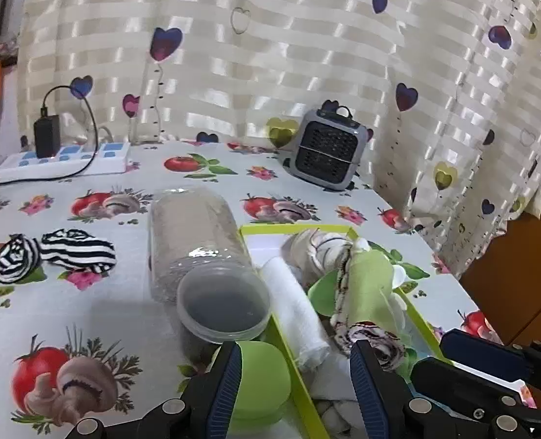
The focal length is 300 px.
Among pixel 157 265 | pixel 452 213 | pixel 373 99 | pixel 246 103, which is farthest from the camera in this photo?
pixel 452 213

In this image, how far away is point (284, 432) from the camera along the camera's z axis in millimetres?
181

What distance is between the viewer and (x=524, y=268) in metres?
0.73

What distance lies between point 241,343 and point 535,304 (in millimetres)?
1022

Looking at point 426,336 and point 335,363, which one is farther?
point 426,336

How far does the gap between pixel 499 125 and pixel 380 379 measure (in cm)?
94.5

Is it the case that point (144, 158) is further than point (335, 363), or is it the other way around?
point (144, 158)

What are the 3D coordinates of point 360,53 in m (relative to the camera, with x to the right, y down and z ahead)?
(0.176, -0.357, 0.546)

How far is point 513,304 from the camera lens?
0.75m

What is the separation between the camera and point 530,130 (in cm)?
59.5

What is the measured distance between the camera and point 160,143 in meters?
0.57

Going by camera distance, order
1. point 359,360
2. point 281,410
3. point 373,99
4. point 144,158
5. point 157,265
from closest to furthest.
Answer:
point 359,360, point 281,410, point 157,265, point 144,158, point 373,99

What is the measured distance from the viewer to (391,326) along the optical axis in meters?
0.18

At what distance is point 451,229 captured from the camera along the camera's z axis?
3.016 feet

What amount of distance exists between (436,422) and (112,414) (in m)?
0.21

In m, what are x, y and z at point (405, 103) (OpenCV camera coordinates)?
(0.291, -0.271, 0.588)

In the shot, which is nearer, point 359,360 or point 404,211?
point 359,360

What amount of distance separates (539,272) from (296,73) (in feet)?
3.06

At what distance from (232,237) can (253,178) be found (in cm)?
26.4

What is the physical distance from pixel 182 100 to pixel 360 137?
0.34m

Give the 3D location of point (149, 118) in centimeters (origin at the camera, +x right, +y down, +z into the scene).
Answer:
(-23.9, -20.7, 54.2)

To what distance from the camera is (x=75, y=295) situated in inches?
9.44

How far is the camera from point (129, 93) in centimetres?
49.9
